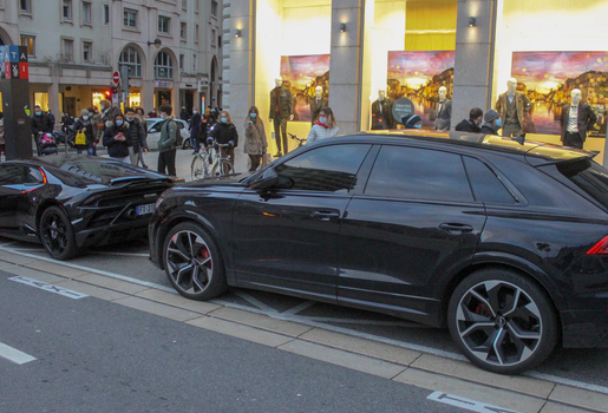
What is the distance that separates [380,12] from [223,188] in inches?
414

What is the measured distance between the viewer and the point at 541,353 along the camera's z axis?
4428 millimetres

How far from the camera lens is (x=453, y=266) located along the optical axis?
4693 mm

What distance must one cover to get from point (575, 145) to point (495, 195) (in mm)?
8891

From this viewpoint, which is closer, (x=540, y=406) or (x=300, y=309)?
(x=540, y=406)

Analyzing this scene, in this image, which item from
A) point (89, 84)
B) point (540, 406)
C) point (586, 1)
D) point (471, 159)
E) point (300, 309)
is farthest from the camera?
point (89, 84)

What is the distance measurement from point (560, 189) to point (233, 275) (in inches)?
119

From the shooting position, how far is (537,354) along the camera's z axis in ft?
14.6

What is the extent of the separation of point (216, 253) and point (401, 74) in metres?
10.3

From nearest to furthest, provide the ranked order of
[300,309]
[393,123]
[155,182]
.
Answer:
[300,309]
[155,182]
[393,123]

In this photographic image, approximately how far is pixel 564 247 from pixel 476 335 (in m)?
0.96

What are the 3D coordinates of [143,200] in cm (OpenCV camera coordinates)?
(-212, -9, 839)

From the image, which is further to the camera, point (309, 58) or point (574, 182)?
point (309, 58)

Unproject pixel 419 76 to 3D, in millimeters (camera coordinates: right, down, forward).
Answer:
(2702, -3044, 14946)

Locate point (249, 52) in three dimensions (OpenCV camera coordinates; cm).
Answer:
(-145, -412, 1711)

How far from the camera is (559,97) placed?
521 inches

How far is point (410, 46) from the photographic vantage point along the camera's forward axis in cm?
1515

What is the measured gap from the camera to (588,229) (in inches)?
169

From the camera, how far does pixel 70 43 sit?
163 ft

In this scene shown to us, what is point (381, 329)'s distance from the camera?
18.4 feet

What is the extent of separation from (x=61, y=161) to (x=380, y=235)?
5.57 metres

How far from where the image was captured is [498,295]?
15.0 ft

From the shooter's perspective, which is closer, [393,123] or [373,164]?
[373,164]
